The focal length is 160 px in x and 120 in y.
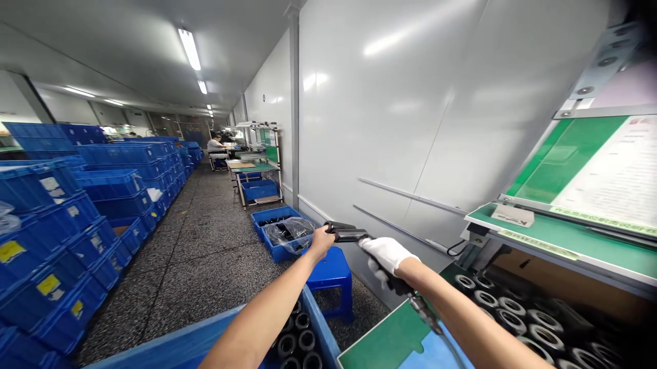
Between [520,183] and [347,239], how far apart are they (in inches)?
23.32

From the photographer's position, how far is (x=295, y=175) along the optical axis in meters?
2.14

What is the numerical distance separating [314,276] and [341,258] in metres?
0.21

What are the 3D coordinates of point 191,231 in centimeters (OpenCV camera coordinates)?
(-188.1, 87.7, 223.1)

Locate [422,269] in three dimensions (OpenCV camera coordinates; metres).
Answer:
(0.152, 0.177, 0.250)

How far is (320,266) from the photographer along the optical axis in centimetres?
101.2

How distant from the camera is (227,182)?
434.7 cm

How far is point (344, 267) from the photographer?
0.96 meters

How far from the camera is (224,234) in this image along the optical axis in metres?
2.11

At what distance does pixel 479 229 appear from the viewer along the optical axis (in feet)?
1.45

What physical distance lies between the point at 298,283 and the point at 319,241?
0.442 ft

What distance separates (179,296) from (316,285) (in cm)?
125.6

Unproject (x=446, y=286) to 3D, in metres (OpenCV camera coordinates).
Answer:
(0.168, 0.190, 0.222)

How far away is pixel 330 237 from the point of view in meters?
0.49

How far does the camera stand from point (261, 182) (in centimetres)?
292.4

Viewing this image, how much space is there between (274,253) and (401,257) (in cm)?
159.9

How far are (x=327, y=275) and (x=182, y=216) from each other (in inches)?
116.49

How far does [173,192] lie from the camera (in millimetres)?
3131
